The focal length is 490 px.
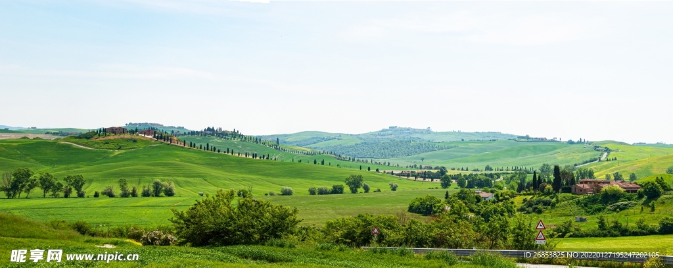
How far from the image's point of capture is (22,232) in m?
45.7

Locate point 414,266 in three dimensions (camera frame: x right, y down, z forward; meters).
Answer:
(5.11, 8.66, 31.98)

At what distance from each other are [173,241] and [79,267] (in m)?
20.5

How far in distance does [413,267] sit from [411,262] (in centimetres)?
157

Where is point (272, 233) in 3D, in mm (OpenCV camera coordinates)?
(-6065, 9393, 46156)

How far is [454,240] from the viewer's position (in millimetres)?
44562

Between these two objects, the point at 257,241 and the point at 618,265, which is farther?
the point at 257,241

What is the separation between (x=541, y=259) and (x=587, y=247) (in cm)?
3643

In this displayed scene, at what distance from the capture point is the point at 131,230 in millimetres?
57531

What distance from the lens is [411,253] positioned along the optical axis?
36656mm

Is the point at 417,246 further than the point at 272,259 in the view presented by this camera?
Yes

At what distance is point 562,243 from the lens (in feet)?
242

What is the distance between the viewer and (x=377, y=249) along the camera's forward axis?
38344 mm

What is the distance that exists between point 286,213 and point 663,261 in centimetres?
3098

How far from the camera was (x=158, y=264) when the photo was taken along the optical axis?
92.0ft

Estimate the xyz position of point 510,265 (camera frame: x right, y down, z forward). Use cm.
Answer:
(1129, 849, 3167)

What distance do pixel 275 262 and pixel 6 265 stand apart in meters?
15.8

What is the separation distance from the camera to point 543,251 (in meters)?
38.4

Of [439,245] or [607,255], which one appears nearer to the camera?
[607,255]

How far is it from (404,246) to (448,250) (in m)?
3.62

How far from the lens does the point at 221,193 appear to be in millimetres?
50938
